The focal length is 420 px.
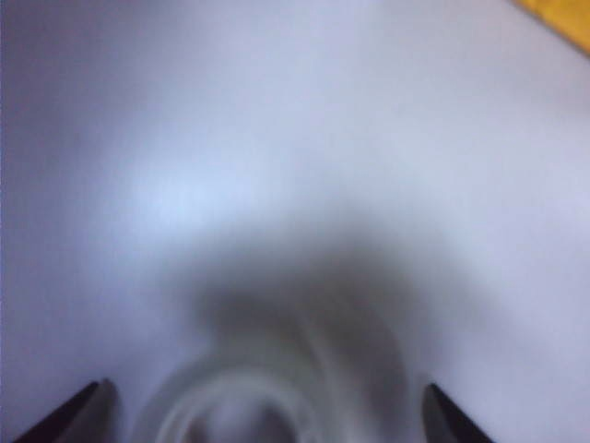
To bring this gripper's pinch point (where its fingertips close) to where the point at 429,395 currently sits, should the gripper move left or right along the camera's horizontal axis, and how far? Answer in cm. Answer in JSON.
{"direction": "right", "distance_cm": 3.7}

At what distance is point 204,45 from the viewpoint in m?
0.11

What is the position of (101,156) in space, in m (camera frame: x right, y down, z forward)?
(-0.050, -0.017, 0.105)

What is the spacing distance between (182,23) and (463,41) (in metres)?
0.08

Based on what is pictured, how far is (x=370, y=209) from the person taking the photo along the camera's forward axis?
0.365 feet

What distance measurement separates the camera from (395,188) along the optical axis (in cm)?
11.2

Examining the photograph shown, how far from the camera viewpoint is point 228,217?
107 millimetres

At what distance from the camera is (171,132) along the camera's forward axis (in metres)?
0.11

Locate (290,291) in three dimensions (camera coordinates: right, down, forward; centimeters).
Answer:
(-0.3, 1.8, 10.8)

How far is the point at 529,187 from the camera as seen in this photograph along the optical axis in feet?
0.38

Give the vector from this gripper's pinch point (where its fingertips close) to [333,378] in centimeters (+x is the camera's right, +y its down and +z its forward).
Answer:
(1.7, 0.2, 1.3)

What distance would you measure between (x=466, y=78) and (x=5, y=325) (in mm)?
134

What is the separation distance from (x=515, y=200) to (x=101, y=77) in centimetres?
11.4

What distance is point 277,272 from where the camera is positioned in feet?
0.35

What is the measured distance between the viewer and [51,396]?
0.331ft

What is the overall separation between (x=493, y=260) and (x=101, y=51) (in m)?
0.12

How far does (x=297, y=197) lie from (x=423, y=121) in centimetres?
4.0

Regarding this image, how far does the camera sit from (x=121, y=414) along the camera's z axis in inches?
4.02

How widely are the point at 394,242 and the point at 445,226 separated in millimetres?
15

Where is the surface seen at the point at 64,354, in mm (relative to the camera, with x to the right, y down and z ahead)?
(-58, 32, 102)

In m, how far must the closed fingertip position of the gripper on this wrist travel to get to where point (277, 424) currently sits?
0.02
